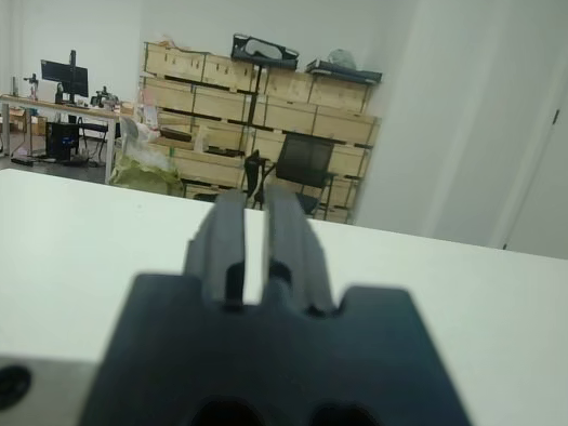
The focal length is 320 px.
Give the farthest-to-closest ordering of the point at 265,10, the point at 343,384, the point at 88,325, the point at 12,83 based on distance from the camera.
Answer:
the point at 12,83 > the point at 265,10 > the point at 88,325 > the point at 343,384

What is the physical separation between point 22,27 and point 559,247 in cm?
593.8

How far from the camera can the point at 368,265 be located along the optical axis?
505 millimetres

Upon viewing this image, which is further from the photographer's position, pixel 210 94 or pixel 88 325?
pixel 210 94

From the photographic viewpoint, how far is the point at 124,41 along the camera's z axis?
3820 millimetres

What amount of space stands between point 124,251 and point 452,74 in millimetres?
2733

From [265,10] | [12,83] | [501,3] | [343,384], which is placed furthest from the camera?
[12,83]

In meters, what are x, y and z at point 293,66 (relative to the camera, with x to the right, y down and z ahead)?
(0.080, -1.267, 2.813)

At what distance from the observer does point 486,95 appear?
242.0 centimetres

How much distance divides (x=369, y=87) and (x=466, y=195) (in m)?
1.21

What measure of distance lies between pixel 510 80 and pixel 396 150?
33.51 inches

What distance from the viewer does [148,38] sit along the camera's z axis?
2.86 meters

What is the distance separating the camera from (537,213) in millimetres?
2333

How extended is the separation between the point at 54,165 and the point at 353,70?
3323 mm

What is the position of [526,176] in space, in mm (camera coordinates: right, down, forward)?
(1727, -257, 2443)

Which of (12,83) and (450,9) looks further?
(12,83)

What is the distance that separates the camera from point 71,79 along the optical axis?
10.201 ft

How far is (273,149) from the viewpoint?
9.982 feet

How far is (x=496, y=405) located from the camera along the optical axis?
259 mm

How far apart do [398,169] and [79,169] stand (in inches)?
135.14

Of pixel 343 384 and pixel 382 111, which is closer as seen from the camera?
pixel 343 384

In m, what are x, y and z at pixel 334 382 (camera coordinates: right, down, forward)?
(0.007, 0.025, 0.046)

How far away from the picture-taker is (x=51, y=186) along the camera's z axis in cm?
56.2
